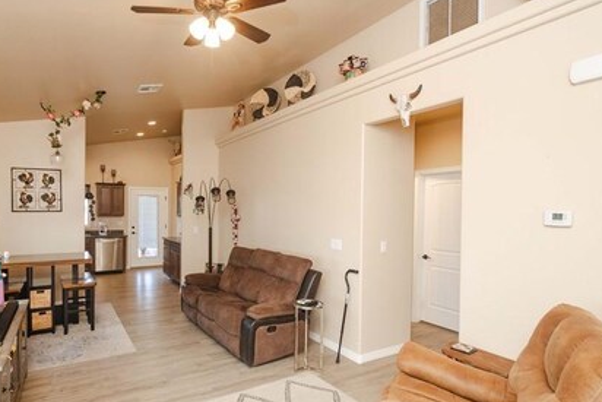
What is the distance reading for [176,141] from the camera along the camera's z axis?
9339 millimetres

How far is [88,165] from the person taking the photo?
8.51 metres

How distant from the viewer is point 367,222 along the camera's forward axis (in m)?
3.80

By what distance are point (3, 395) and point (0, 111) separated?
4438mm

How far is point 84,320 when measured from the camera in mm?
4578

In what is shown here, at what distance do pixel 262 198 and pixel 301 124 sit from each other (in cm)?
134

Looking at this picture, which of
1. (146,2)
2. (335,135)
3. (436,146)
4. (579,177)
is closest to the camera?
(579,177)

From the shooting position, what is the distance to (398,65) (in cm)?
339

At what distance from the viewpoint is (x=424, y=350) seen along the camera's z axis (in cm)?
239

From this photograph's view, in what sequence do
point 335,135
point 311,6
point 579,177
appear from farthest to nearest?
1. point 335,135
2. point 311,6
3. point 579,177

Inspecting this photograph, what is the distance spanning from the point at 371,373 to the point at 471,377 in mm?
1470

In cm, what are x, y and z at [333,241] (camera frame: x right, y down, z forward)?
(32, 45, 412)

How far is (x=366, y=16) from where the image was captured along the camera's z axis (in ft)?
12.3

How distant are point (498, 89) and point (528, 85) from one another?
0.60 ft

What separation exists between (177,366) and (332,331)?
65.5 inches

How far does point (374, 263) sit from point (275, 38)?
253cm

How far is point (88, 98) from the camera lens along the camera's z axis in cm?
480

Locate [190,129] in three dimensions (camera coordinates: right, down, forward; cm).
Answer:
(-200, -127, 655)

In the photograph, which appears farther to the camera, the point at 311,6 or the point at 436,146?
the point at 436,146

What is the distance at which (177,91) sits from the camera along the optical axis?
5279 millimetres

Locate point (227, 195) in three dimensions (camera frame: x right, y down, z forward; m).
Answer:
(-1.29, -0.09, 6.30)

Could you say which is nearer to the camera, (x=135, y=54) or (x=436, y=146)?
(x=135, y=54)

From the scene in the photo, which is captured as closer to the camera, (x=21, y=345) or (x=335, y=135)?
(x=21, y=345)
